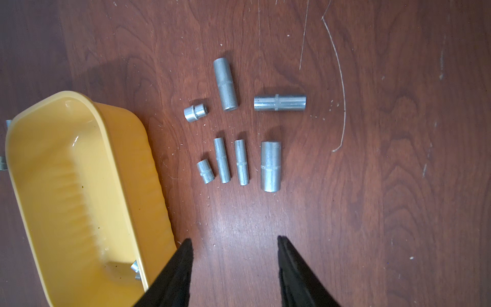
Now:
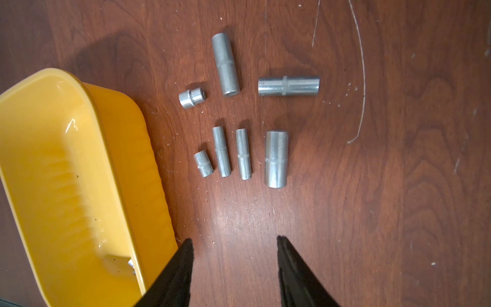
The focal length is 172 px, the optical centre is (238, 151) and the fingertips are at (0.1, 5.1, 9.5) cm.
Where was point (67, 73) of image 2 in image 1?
[80, 94]
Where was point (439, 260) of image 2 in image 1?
[416, 254]
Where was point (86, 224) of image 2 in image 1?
[89, 232]
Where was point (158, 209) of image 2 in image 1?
[159, 214]
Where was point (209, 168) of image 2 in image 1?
[210, 175]
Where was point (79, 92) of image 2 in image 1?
[91, 110]
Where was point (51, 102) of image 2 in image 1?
[61, 119]
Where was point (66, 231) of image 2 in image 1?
[71, 239]
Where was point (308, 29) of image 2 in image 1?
[295, 55]
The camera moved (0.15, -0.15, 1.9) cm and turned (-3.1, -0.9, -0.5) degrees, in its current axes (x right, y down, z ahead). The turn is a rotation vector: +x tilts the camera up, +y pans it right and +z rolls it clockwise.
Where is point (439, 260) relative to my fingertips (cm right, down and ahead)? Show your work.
In image 1: (416, 254)
Lens distortion: small
Corrected for the turn = (416, 254) rotated by (3.1, 0.9, 0.5) degrees = (415, 245)
Parallax in x = 415 - 439 = -24 px
Pixels from centre = 415 - 238 = 177 px
Depth = (focal length * move right - pixels from centre * move ahead) / parallax = (172 * 0.15 - 177 * 1.9) / (-24) = (25.8 - 336.3) / (-24) = -310.5 / (-24) = 12.9 cm
Right of the camera ~ 15.1 cm
Down from the camera ~ 7.6 cm
From the fingertips = (right, down, depth) - fingertips = (15.1, 7.6, 12.9) - (0.1, 5.1, 9.5) = (15.0, 2.5, 3.4) cm
Is that point where the fingertips would close? no
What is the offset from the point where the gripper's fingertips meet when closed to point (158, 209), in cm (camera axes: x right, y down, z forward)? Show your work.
In image 1: (159, 214)
Lens distortion: small
Corrected for the turn = (159, 214) rotated by (3.1, 0.9, 0.5) degrees = (163, 203)
Parallax in y = 203 - 209 = -6 px, too small to triangulate
Estimated depth ~ 18.9 cm
Right of the camera ~ -8.7 cm
Down from the camera ~ 6.0 cm
From the fingertips = (right, down, depth) - fingertips = (-8.7, 6.0, 18.9) - (0.1, 5.1, 9.5) = (-8.8, 0.9, 9.4) cm
Is that point where the fingertips would close? no
